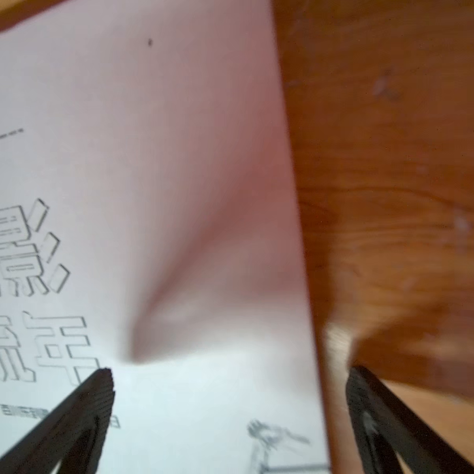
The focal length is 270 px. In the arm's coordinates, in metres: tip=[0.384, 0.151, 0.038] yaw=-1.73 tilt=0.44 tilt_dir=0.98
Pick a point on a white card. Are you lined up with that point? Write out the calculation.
White card: pixel (77, 165)
Where the gripper would land: (236, 378)
Error right in the image ≈ -0.056 m
Error up in the image ≈ 0.070 m
Image right, in the arm's axes = (cos(yaw), sin(yaw)) = (cos(-1.73), sin(-1.73)) = (-0.159, -0.987)
Image up, in the arm's axes = (-sin(yaw), cos(yaw)) = (0.987, -0.159)
Move = error right * image right + error up * image up = -0.056 * (-0.159, -0.987) + 0.070 * (0.987, -0.159) = (0.078, 0.044) m
Target = tip + move = (0.384, 0.151) + (0.078, 0.044) = (0.462, 0.195) m
Distance to move = sqrt(0.078^2 + 0.044^2) = 0.090 m
Lined up (within 0.02 m)? 0.090 >= 0.02, so no
